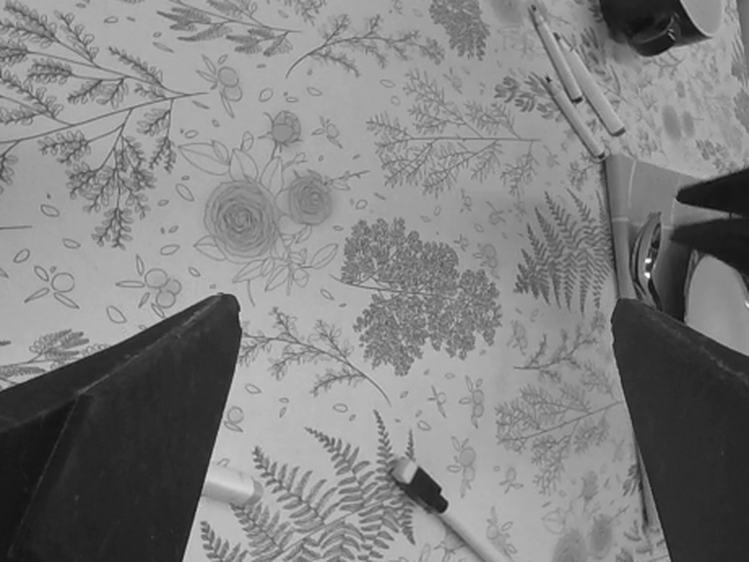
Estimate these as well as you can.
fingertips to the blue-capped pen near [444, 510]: 0.248 m
